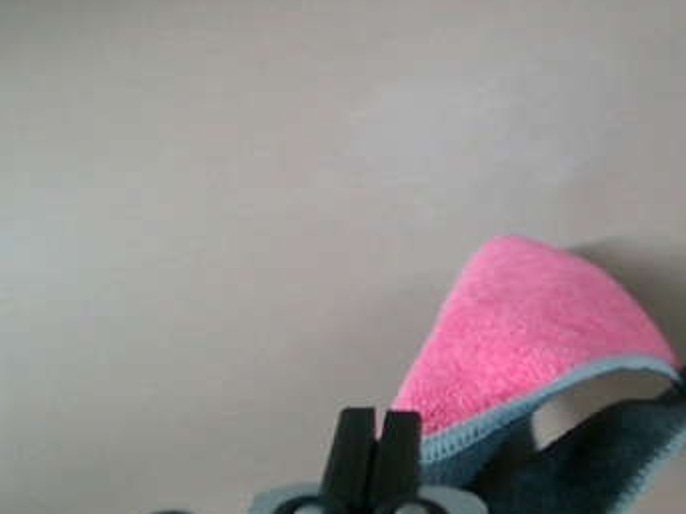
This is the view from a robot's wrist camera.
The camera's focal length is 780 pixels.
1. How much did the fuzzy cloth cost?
The photo can't show what the cloth cost.
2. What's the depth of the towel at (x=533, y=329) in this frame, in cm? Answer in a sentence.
Relative to the camera, the towel at (x=533, y=329) sits at a depth of 22cm.
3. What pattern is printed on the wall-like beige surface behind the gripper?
None; it's plain.
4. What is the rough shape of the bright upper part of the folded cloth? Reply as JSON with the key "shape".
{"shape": "triangular"}
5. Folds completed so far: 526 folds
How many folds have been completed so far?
So far, 526 folds have been completed.
